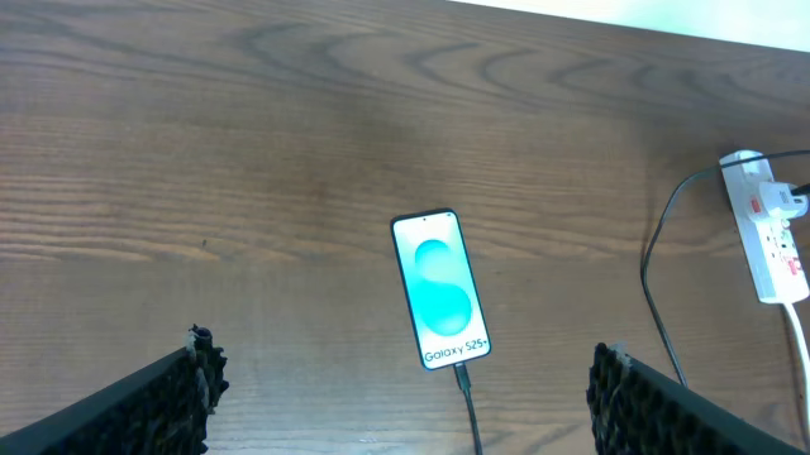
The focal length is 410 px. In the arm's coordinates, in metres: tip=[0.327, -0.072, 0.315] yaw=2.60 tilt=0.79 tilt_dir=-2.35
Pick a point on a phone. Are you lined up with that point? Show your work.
Phone: at (448, 321)
Going straight down, the gripper lands at: (328, 361)
Gap right in the image ≈ 0.116 m
Gap up in the image ≈ 0.040 m
Image right, in the arm's axes = (cos(yaw), sin(yaw)) = (cos(2.60), sin(2.60)) = (-0.857, 0.516)
Image up, in the arm's axes = (-sin(yaw), cos(yaw)) = (-0.516, -0.857)
Move = gap right · image right + gap up · image up = 0.116 · (-0.857, 0.516) + 0.040 · (-0.516, -0.857) = (-0.120, 0.026) m
Goal = tip + move = (0.327, -0.072) + (-0.120, 0.026) = (0.207, -0.046) m
Length of the move = √((-0.120)² + 0.026²) = 0.123 m
Lined up (within 0.02 m)? 0.123 ≥ 0.02, so no
